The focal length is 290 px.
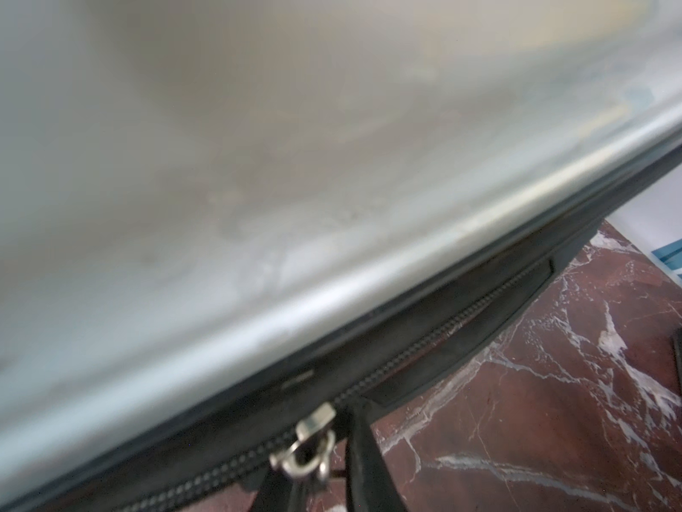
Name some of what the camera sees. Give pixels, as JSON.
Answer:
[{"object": "black zipper track", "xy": [407, 355]}]

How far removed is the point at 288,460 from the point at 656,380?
27.9 centimetres

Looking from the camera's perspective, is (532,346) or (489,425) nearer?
(489,425)

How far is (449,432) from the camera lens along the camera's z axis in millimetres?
183

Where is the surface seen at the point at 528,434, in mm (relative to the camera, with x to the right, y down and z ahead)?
(116, 104, 188)

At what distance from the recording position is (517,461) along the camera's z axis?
18.0cm

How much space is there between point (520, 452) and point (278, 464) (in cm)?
18.0

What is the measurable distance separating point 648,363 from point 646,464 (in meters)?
0.07

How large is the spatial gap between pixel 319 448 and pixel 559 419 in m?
0.20

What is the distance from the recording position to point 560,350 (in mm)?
219

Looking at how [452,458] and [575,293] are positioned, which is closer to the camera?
[452,458]

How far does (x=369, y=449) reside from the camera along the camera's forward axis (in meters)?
0.07

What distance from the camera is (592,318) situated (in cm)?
23.5

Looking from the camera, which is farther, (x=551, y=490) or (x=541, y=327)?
(x=541, y=327)

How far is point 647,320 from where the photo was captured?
239 mm

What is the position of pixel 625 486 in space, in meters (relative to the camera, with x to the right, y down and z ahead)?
(0.167, 0.126, 0.181)

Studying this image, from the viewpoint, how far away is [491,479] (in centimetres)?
17.3

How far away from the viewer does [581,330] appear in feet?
0.75
